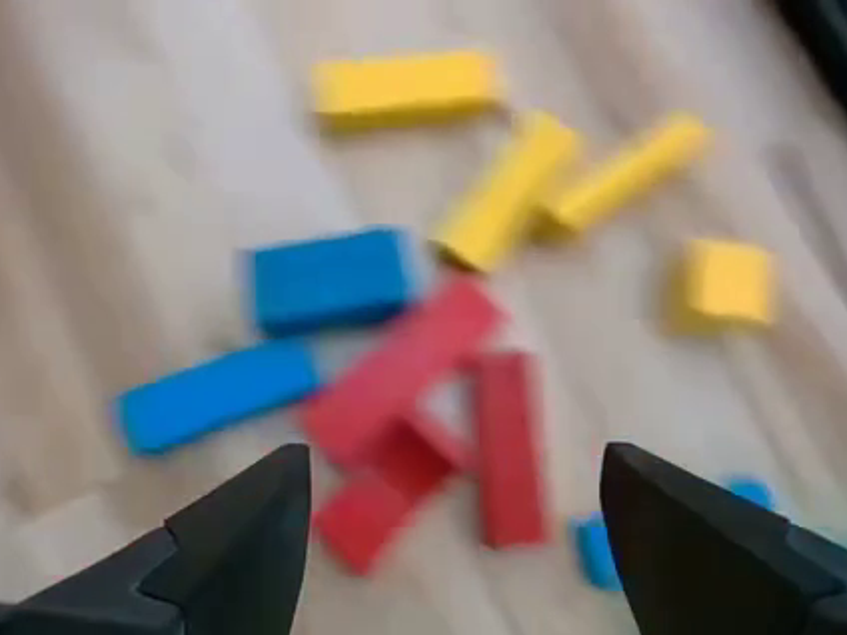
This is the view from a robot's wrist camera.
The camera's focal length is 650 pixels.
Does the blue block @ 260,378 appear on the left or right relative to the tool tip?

left

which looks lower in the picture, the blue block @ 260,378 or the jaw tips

The jaw tips

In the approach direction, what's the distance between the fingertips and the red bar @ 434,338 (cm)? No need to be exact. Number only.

15

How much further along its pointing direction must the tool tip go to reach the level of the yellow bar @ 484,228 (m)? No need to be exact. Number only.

0.17

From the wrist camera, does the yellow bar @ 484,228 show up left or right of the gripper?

right

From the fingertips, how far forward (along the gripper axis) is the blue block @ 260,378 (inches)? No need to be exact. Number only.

5

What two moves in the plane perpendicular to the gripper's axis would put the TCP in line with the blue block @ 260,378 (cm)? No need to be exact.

6 to the left / 4 down

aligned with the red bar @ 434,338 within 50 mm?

Yes

